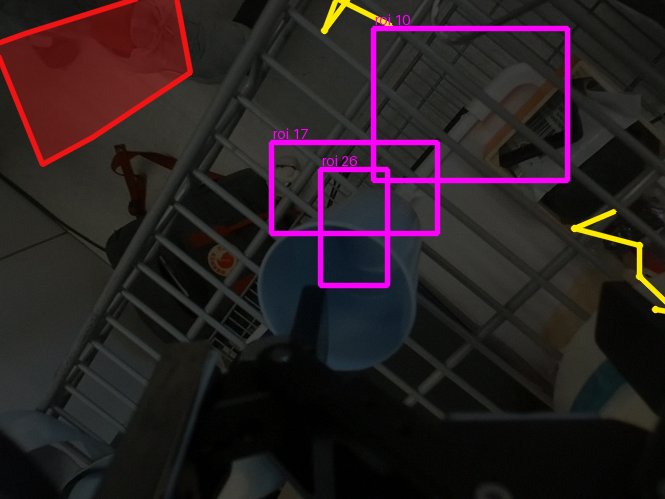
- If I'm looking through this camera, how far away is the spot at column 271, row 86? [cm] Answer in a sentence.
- The camera sees the spot at column 271, row 86 at a depth of 95.1 cm.
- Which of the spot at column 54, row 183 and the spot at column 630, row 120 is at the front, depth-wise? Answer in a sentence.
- For the spot at column 54, row 183 versus the spot at column 630, row 120, closer to the camera is the spot at column 630, row 120.
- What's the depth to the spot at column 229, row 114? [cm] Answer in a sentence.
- The distance between the lens and the spot at column 229, row 114 is 22.6 cm.
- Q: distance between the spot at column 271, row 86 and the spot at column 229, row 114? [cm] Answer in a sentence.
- The real-world distance between the spot at column 271, row 86 and the spot at column 229, row 114 is approximately 76.7 cm.
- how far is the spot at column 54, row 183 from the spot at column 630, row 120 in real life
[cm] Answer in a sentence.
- The direct distance between the spot at column 630, row 120 and the spot at column 54, row 183 works out to 111.2 cm.
